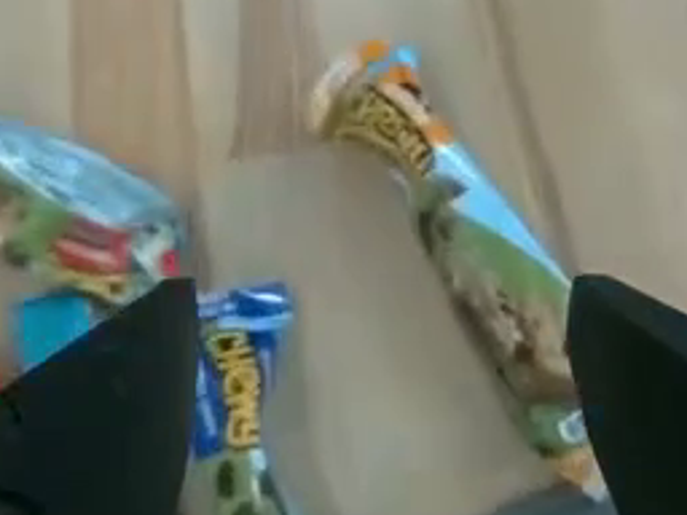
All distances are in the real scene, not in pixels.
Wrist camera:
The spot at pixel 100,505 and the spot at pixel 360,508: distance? Somewhere around 17.0 centimeters.
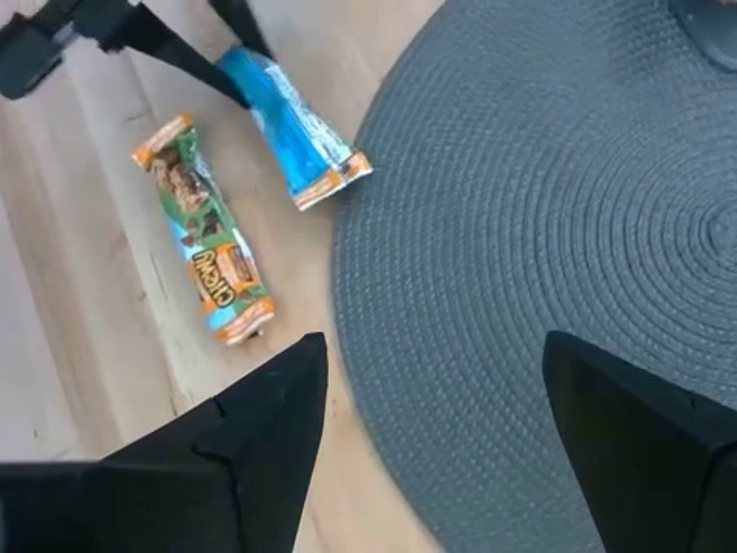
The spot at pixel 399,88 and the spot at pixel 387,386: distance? Somewhere around 15.6 centimeters.
